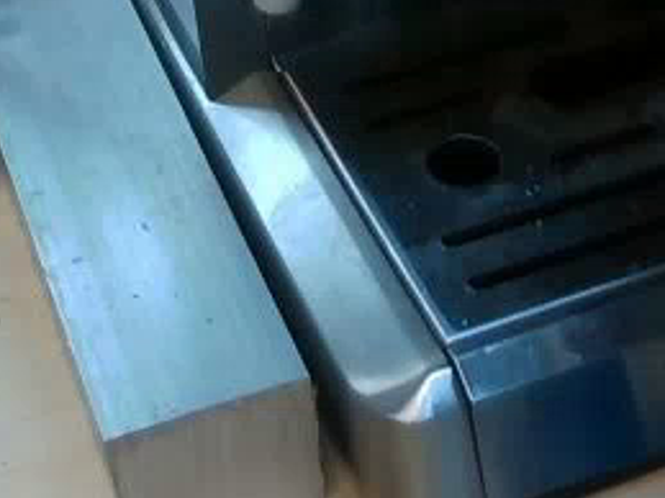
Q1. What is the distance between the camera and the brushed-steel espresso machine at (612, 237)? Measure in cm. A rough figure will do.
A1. 38 centimetres.

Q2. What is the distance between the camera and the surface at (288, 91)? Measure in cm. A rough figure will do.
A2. 43 centimetres.

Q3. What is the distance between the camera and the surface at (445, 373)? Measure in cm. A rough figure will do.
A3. 36 centimetres.

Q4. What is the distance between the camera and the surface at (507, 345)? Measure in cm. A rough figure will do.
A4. 36 centimetres.

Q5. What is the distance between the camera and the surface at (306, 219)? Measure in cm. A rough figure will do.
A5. 40 centimetres.

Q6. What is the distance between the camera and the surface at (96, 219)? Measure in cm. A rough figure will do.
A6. 40 centimetres.

